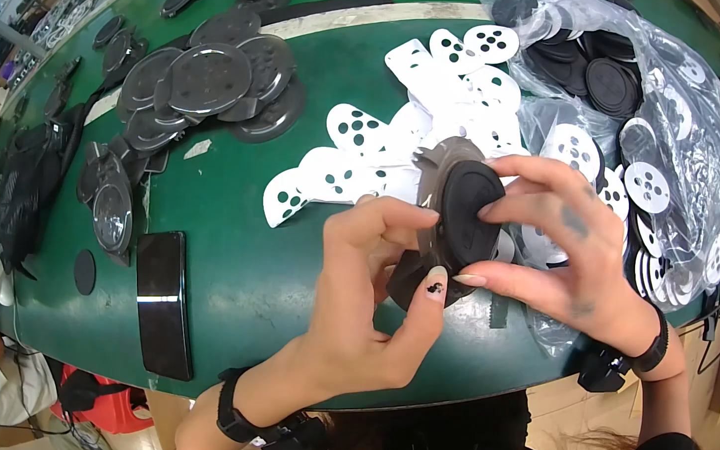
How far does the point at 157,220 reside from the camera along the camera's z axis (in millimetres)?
284

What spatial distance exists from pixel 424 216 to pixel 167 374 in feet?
0.98

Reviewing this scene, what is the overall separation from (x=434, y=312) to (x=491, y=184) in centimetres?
8.5

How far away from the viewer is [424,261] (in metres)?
0.14

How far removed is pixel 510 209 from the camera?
0.14 metres

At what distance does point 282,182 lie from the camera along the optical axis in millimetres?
269

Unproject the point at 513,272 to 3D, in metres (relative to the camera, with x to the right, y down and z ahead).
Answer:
(0.081, 0.024, 0.145)

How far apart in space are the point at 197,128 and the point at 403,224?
0.29 meters

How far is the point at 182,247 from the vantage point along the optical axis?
263 mm

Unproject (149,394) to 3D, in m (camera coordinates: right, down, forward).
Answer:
(-0.623, 0.498, 0.638)

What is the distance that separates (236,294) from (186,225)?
0.303ft

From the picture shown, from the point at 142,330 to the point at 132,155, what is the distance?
0.649 feet

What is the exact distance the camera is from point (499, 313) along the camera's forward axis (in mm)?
237

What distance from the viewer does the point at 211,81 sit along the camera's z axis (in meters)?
0.25

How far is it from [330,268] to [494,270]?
0.09 m

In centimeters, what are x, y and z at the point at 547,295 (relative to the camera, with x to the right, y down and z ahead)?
(10.5, 3.8, 14.3)

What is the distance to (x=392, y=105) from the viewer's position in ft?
0.92

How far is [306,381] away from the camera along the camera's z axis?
161 mm
